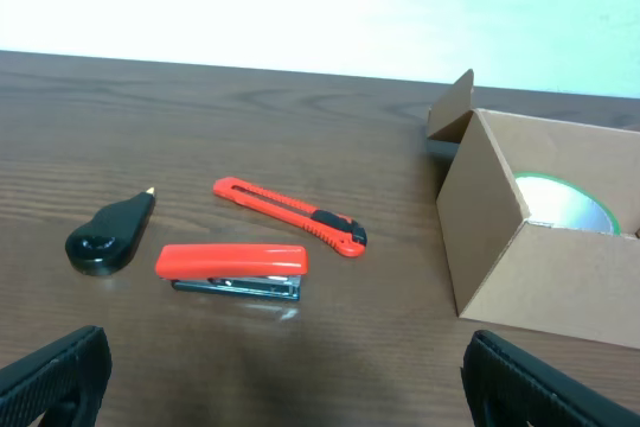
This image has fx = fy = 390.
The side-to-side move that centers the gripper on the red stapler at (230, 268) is four centimetres left.
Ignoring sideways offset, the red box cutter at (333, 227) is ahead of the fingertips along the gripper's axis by twenty-one centimetres.
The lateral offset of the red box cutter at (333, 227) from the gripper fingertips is four centimetres right.
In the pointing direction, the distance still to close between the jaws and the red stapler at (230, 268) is fourteen centimetres.
